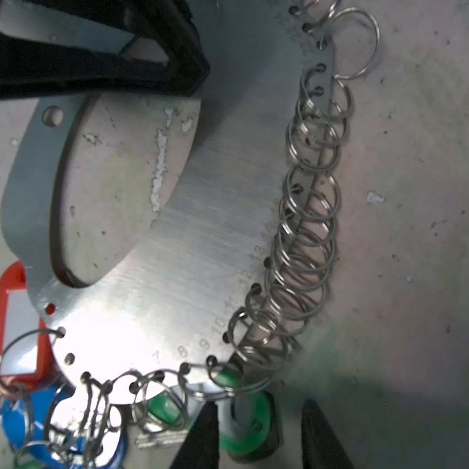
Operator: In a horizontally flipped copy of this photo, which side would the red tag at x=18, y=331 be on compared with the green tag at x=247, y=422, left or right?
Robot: Right
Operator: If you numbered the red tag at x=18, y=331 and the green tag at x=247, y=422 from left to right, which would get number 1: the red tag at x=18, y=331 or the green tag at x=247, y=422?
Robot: The red tag
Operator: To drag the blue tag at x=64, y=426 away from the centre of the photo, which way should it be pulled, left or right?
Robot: Left
